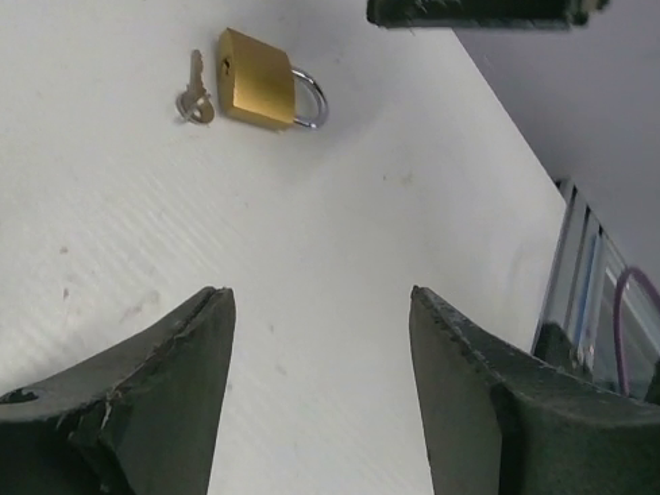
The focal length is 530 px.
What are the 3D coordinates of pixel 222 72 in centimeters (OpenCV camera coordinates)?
(-5.7, -9.2, 27.5)

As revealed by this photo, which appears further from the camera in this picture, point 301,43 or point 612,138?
point 612,138

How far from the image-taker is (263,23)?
31.8 centimetres

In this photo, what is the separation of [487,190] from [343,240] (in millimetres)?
186

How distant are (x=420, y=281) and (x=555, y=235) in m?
0.221

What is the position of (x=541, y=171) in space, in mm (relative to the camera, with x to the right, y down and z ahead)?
(210, -75, 527)

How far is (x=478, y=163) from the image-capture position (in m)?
0.443

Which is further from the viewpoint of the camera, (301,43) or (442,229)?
(442,229)

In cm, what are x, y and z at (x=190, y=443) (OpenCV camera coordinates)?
(-2.8, 3.9, 10.5)

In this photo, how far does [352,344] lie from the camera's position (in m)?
0.287

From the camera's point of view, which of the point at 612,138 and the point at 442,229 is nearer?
the point at 442,229

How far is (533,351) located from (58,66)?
1.216ft

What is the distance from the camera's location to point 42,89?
0.214 metres

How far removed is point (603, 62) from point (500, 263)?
23.9cm

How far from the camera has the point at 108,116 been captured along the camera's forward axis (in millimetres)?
231

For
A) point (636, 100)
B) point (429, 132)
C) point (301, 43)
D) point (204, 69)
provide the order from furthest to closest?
point (636, 100), point (429, 132), point (301, 43), point (204, 69)

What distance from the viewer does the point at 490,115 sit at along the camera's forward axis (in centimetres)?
48.8

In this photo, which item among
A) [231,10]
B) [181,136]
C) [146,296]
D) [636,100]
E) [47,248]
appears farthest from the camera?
[636,100]

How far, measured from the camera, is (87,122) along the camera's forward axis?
0.223 metres

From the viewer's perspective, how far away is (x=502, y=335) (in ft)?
1.273

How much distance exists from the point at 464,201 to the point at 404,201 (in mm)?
75

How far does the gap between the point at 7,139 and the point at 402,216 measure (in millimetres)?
231

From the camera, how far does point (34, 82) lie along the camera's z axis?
21.3 centimetres
